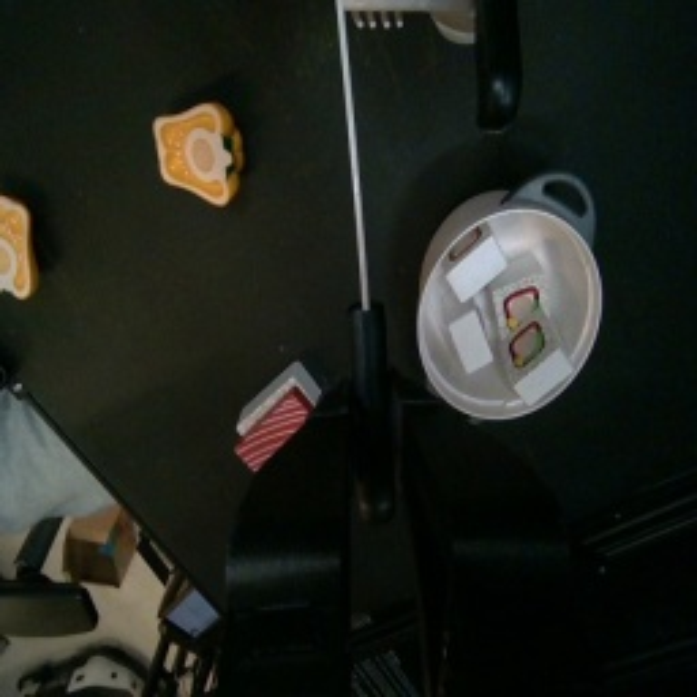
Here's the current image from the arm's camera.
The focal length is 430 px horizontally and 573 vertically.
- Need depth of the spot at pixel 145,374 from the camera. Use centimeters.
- Approximately 38.1 cm.
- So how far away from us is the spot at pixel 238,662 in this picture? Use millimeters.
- The camera is 67 mm from the spot at pixel 238,662.
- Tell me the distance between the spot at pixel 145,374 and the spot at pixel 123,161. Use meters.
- ~0.141 m
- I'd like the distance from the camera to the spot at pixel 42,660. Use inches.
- Maybe 67.8 in.
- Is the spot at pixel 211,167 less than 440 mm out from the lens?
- Yep.
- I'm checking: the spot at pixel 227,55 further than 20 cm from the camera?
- Yep.
